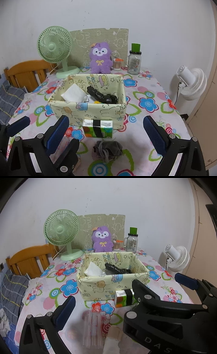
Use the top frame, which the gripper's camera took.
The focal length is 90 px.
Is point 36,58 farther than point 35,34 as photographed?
Yes

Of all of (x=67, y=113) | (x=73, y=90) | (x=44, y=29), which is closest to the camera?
(x=67, y=113)

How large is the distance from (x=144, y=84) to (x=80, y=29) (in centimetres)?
54.4

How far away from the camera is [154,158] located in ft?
0.516

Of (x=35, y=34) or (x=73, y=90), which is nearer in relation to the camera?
(x=73, y=90)

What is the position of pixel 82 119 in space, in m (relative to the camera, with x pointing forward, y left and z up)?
(0.218, 0.064, -0.079)

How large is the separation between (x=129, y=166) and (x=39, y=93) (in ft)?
1.650

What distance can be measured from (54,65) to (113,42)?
0.484m

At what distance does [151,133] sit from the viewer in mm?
83

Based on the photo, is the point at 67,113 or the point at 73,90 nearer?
the point at 67,113

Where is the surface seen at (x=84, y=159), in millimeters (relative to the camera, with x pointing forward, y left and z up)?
(165, 56, -168)

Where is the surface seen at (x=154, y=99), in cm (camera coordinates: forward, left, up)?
(35.3, -19.1, -4.5)

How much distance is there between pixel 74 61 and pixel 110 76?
464 millimetres

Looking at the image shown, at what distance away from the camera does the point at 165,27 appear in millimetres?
479

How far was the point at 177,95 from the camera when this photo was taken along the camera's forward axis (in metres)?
0.598

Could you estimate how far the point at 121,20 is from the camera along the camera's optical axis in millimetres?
493

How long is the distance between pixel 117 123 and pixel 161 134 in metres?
0.162

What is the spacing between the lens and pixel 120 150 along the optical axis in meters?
0.164

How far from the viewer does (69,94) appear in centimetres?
26.7

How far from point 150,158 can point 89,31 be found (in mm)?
712

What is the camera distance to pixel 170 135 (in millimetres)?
64

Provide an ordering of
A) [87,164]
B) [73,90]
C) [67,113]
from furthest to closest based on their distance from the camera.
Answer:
[73,90]
[67,113]
[87,164]

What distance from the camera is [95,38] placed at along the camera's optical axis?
0.566 metres
